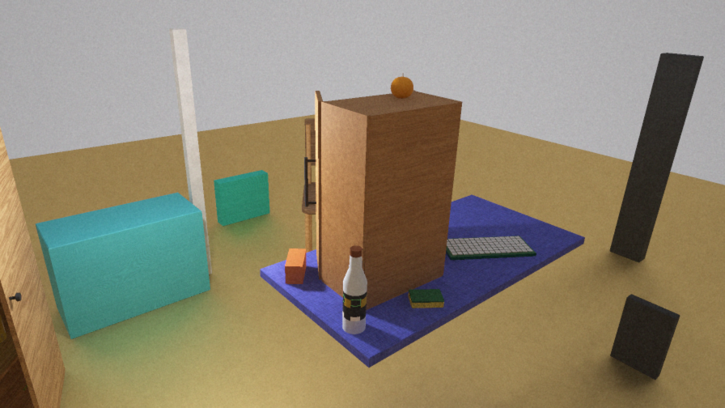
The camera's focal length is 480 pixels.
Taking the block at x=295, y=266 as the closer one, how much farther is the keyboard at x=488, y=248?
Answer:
about 0.23 m
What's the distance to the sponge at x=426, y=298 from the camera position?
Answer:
about 1.35 m
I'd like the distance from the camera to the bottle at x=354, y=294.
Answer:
about 1.19 m
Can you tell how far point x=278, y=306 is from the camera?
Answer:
about 2.54 m
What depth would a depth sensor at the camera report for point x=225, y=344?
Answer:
about 2.25 m
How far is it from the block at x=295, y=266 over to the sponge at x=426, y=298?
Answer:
about 0.39 m
